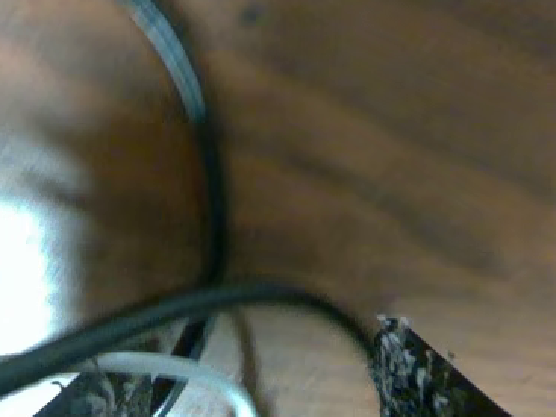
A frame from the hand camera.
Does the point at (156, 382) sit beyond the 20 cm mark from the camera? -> Nope.
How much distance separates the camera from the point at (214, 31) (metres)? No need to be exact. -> 0.09 m.
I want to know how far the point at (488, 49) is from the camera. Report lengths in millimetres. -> 99 mm.
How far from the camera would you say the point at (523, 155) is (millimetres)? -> 107 mm.
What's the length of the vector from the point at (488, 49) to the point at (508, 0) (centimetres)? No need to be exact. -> 1 cm.
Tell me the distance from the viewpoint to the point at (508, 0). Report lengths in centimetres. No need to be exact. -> 10 cm.
